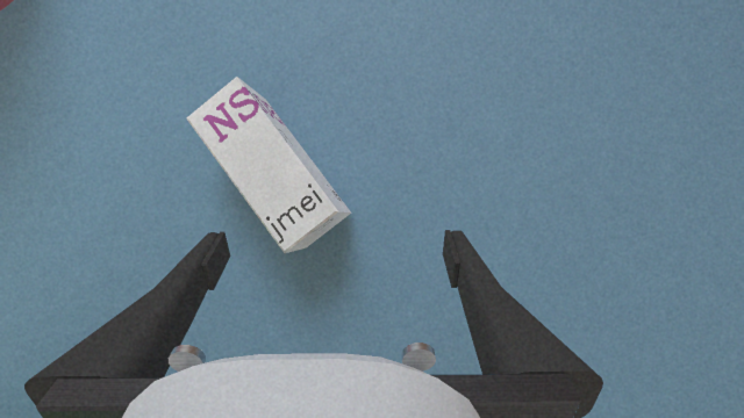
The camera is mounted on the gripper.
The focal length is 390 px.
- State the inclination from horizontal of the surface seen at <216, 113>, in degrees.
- 0°
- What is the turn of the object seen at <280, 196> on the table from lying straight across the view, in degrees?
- 53°
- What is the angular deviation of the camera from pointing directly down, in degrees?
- 6°
